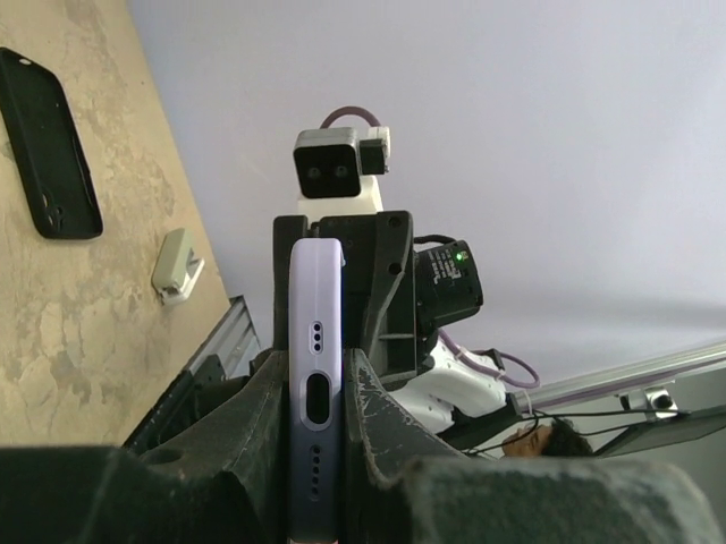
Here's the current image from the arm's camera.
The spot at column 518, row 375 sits 33 inches from the camera.
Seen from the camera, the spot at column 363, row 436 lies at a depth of 3 inches.
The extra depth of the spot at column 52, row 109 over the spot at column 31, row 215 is 2 inches.
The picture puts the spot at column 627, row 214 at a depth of 30 inches.
